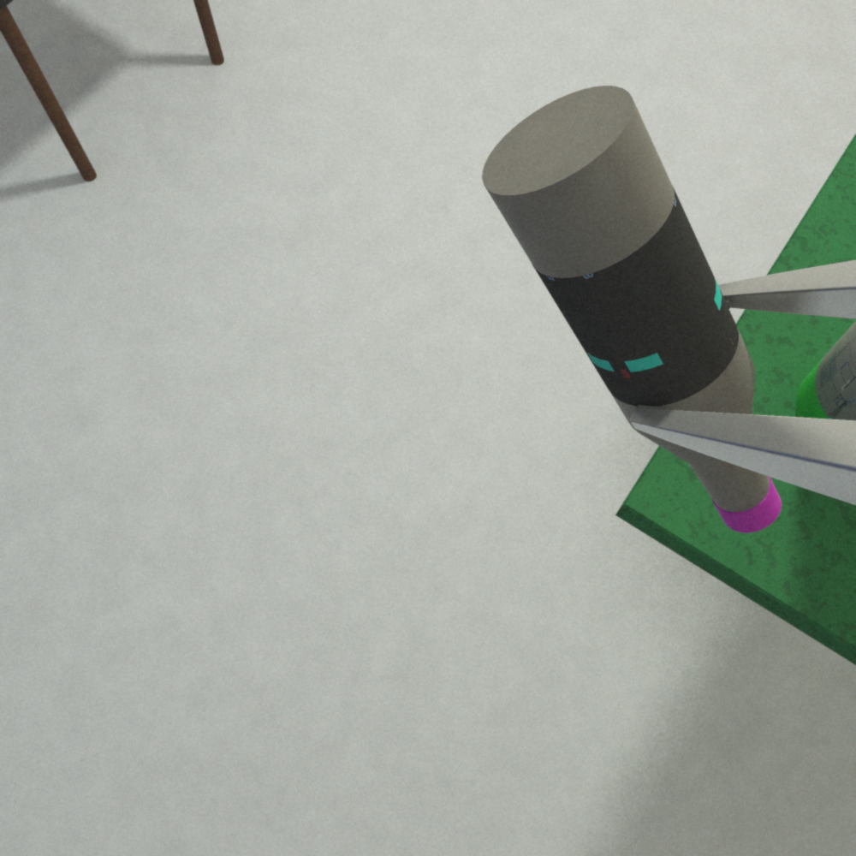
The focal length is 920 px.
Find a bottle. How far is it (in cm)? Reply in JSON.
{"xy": [630, 275], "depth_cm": 33.6}
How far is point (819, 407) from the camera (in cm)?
69.5
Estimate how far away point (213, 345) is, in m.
1.706
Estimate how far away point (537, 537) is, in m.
1.566
